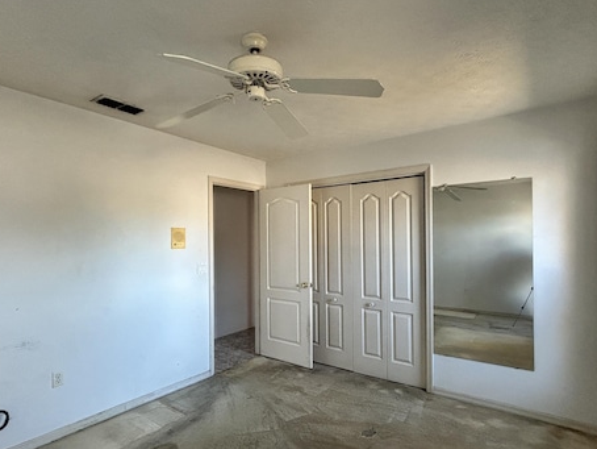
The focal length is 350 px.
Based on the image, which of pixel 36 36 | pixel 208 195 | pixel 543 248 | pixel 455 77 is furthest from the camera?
pixel 208 195

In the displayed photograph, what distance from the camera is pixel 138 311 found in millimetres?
3064

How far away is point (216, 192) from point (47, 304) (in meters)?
3.29

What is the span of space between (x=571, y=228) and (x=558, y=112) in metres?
0.89

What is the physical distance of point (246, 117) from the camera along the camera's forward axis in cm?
291

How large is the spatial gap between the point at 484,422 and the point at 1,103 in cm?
418

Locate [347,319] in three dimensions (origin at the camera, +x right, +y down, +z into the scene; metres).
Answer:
(0.55, 1.07, 3.83)

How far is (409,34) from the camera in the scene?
1772 mm

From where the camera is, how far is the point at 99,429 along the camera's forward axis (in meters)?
2.58

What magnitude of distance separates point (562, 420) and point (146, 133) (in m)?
4.15

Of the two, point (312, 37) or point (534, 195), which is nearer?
point (312, 37)

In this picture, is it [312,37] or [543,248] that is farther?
[543,248]

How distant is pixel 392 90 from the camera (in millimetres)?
2411

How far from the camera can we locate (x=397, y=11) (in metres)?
1.60

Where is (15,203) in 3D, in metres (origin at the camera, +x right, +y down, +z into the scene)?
(-1.93, -0.14, 2.36)

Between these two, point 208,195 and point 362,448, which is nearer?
point 362,448

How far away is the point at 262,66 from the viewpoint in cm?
161

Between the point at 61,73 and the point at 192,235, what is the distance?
181 centimetres

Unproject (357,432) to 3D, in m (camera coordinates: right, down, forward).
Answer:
(0.44, 1.56, 2.51)

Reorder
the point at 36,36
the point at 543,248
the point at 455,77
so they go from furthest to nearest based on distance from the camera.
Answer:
the point at 543,248 → the point at 455,77 → the point at 36,36

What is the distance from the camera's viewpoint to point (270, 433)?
250 centimetres

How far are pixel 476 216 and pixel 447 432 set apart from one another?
1779 millimetres

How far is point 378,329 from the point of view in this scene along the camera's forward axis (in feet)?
11.8
